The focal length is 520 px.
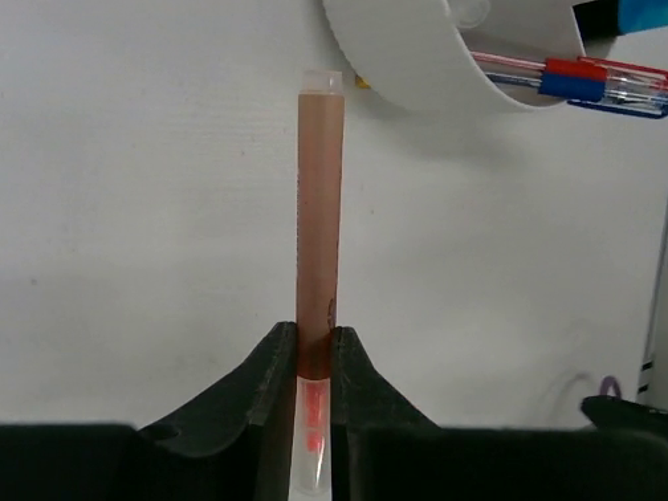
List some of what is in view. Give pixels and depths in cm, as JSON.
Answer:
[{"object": "round white organizer", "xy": [404, 41], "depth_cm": 22.7}, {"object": "thin salmon-pink pencil", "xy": [318, 216], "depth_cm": 12.8}]

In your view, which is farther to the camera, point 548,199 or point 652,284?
point 652,284

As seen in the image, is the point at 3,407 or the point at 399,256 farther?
the point at 399,256

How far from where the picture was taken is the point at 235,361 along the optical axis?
0.901 ft

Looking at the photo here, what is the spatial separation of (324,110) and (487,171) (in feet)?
0.888

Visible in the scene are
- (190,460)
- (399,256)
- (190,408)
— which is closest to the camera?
(190,460)

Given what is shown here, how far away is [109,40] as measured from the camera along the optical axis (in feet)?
0.715

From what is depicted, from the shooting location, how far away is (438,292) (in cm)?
35.8

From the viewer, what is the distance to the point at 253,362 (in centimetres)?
11.0

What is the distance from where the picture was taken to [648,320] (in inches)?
22.25

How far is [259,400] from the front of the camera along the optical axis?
89 millimetres

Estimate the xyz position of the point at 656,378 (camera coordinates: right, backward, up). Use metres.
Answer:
(0.396, -0.625, -0.157)

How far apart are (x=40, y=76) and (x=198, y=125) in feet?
0.217

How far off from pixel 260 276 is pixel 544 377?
1.005 ft

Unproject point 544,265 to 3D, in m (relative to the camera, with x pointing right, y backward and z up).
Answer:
(0.174, -0.429, -0.013)

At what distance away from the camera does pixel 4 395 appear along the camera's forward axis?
21.3 cm

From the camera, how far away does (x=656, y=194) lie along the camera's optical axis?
0.524m

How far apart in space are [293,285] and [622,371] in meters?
0.435
